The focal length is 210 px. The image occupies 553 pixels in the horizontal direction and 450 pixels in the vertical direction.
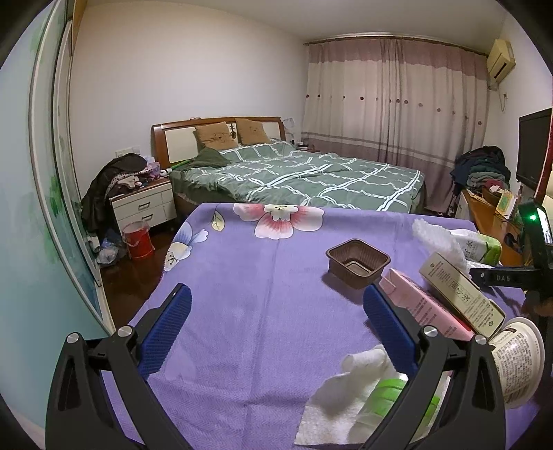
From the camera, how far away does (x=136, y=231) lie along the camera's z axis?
138.5cm

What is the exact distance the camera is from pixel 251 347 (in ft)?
0.561

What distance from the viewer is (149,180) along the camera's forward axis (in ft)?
5.368

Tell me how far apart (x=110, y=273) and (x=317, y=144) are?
3307 mm

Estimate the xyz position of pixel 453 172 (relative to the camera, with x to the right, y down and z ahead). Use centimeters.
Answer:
(202.6, -62.6, 170.6)

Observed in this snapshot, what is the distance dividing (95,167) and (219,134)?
4.505ft

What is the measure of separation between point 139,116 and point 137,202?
905 mm

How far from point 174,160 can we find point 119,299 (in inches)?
57.14

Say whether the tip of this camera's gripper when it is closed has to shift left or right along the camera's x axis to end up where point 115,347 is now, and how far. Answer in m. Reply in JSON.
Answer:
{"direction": "left", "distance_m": 0.054}

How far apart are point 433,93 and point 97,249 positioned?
4.095 meters

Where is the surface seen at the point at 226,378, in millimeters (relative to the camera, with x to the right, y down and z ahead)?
(-40, 124, 141)

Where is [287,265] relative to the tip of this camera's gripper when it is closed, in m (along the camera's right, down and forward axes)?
(0.018, 0.016, 0.152)

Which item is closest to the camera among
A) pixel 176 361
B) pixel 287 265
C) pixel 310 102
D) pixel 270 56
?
pixel 176 361

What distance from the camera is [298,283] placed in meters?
0.251

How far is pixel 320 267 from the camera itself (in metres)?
0.277

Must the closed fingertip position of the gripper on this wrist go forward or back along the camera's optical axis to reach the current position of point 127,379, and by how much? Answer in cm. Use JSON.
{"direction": "back", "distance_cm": 9.3}

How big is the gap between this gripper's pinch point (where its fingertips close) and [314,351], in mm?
92

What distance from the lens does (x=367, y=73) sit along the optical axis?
2292 millimetres

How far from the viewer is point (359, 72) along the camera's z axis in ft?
7.732

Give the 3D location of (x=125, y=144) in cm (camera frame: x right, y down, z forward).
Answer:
(-143.8, -80.1, 156.9)

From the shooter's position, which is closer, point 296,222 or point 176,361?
point 176,361

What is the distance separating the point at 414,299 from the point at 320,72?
372.7cm

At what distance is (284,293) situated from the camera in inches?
9.27

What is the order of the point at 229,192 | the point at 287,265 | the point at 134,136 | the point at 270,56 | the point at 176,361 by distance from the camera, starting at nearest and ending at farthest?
1. the point at 176,361
2. the point at 287,265
3. the point at 229,192
4. the point at 134,136
5. the point at 270,56

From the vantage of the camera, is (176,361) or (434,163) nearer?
(176,361)

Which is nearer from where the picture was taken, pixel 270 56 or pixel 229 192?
pixel 229 192

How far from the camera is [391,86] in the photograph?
2.159m
